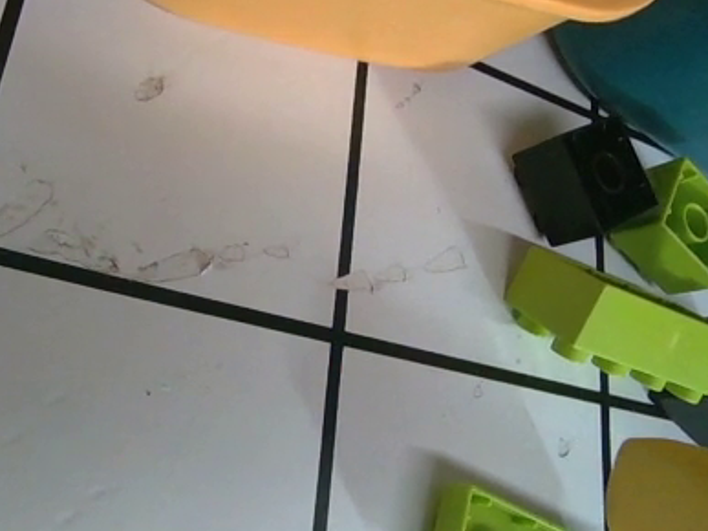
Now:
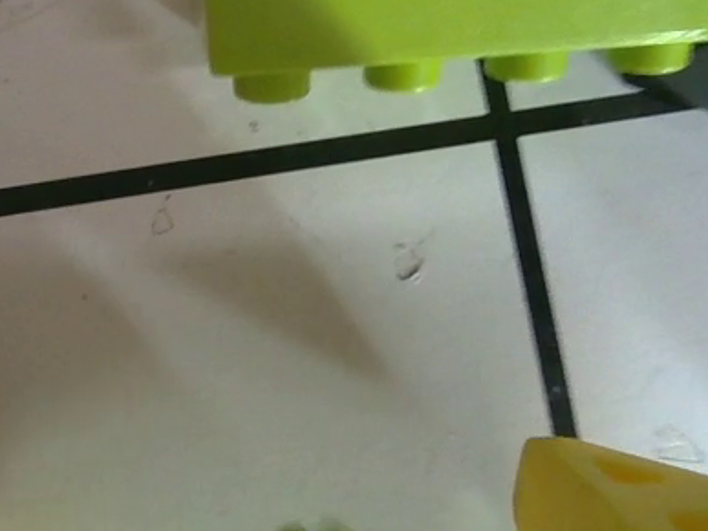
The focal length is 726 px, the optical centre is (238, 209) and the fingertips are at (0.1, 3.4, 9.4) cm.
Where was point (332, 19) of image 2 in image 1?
[604, 336]
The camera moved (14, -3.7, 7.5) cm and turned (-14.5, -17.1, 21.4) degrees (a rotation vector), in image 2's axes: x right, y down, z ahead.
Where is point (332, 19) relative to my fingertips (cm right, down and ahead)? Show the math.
In image 1: (604, 336)
Lens distortion: small
Without the rotation = (604, 336) rotated by (14.5, 17.1, -21.4) degrees = (930, -65)
Disparity in x = 930 - 332 = 598 px
Pixels from centre = 930 - 238 = 692 px
Depth = (focal length * move right - pixels from centre * move ahead) / disparity = (726 * 14 - 692 * 7.5) / 598 = (10164 - 5190) / 598 = 4974 / 598 = 8.3 cm
Right of the camera = (x - centre x) * depth / focal length = (332 - 238) * 8.3 / 726 = 1.1 cm
Down from the camera = (y - centre y) * depth / focal length = (19 - 209) * 8.3 / 726 = -2.2 cm
From the fingertips = (right, down, depth) - fingertips = (1.1, -2.2, 8.3) - (0.1, 3.4, 9.4) = (1.0, -5.6, -1.1) cm
Between the fingers? no
